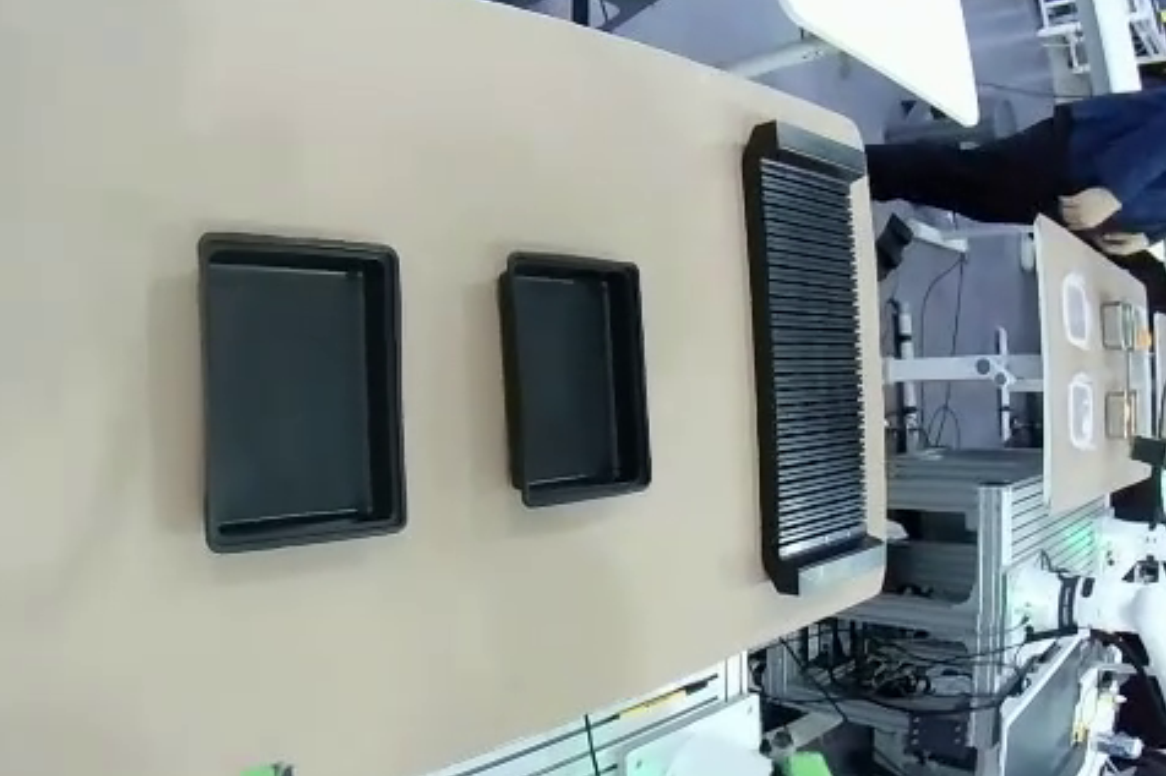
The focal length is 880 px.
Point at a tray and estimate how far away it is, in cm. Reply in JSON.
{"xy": [302, 405], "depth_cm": 55.9}
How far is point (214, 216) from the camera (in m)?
0.509
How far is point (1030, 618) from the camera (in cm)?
165.5
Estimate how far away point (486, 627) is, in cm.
67.0
